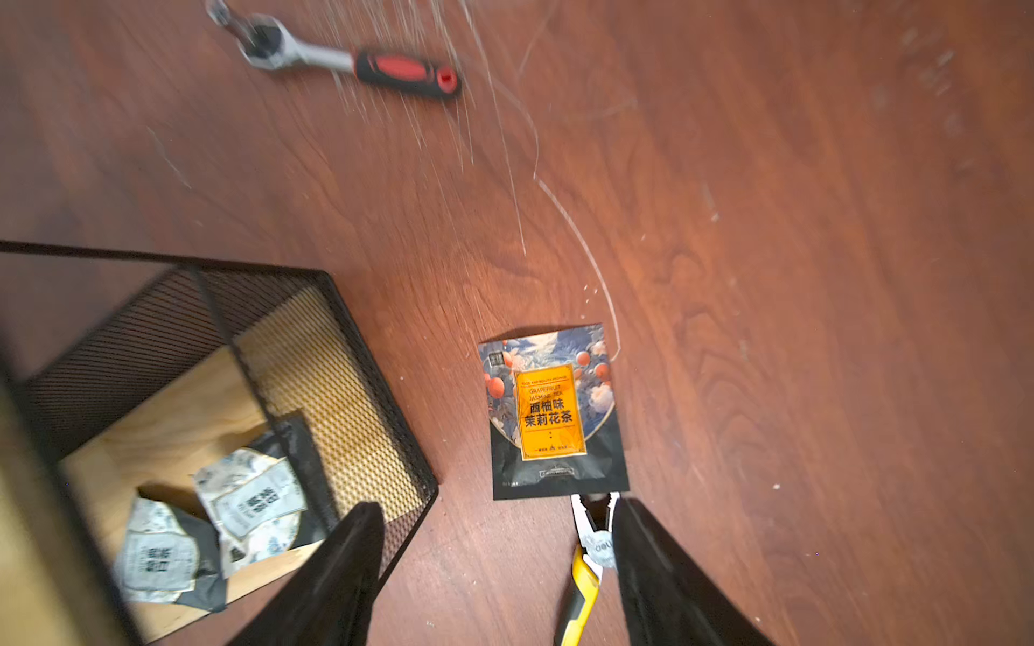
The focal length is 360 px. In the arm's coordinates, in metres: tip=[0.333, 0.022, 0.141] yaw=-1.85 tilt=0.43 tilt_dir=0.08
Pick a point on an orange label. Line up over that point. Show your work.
Orange label: at (550, 412)
Going straight down, the gripper lands at: (539, 399)
Gap right in the picture ≈ 0.007 m
Gap up in the picture ≈ -0.006 m
Picture right, in the arm's axes = (cos(yaw), sin(yaw)) = (cos(-1.85), sin(-1.85)) = (-0.276, -0.961)
Picture up, in the arm's axes = (-sin(yaw), cos(yaw)) = (0.961, -0.276)
Move = gap right × picture right + gap up × picture up = 0.007 × (-0.276, -0.961) + (-0.006) × (0.961, -0.276) = (-0.008, -0.005) m
Goal = tip + move = (0.333, 0.022) + (-0.008, -0.005) = (0.325, 0.017) m
Distance to move = √((-0.008)² + (-0.005)²) = 0.009 m
Lined up before moving (within 0.02 m)? 0.009 < 0.02, so yes
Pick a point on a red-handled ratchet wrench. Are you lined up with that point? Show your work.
Red-handled ratchet wrench: at (347, 57)
Going straight down, the gripper lands at: (539, 399)
Gap right in the picture ≈ -0.121 m
Gap up in the picture ≈ 0.192 m
Picture right, in the arm's axes = (cos(yaw), sin(yaw)) = (cos(-1.85), sin(-1.85)) = (-0.276, -0.961)
Picture up, in the arm's axes = (-sin(yaw), cos(yaw)) = (0.961, -0.276)
Move = gap right × picture right + gap up × picture up = -0.121 × (-0.276, -0.961) + 0.192 × (0.961, -0.276) = (0.218, 0.063) m
Goal = tip + move = (0.333, 0.022) + (0.218, 0.063) = (0.551, 0.085) m
Distance to move = √(0.218² + 0.063²) = 0.227 m
Lined up (within 0.02 m)? 0.227 ≥ 0.02, so no
